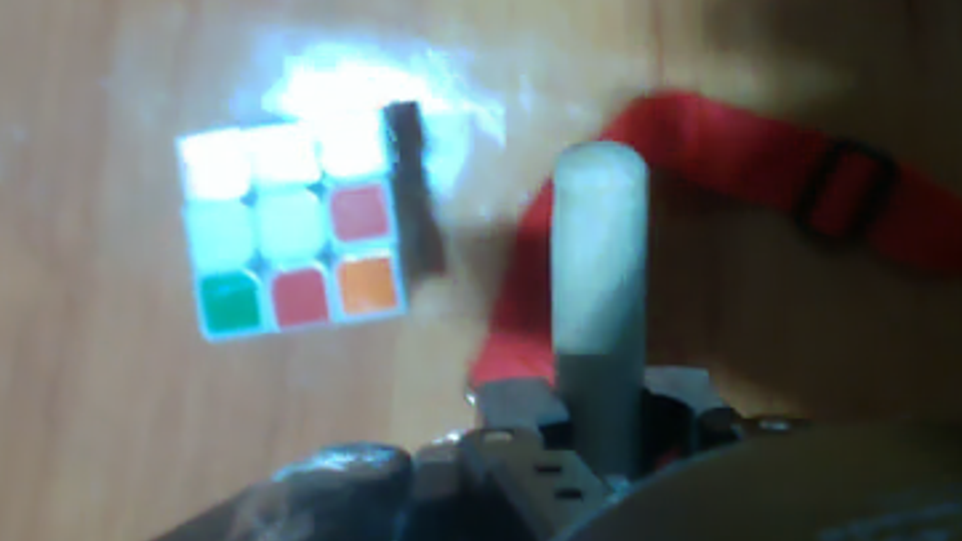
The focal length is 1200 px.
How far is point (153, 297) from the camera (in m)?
0.37
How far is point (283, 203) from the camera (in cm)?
31.0
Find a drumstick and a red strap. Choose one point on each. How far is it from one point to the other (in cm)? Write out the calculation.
Drumstick: at (598, 278), depth ≈ 16.2 cm
Red strap: at (902, 230), depth ≈ 34.4 cm
Offset in the image plane ≈ 11.9 cm
Depth offset = 34.4 − 16.2 = 18.2 cm
Total distance = √(offset in the image plane² + depth offset²) = √(11.9² + 18.2²) = 21.7 cm
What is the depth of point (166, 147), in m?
0.37
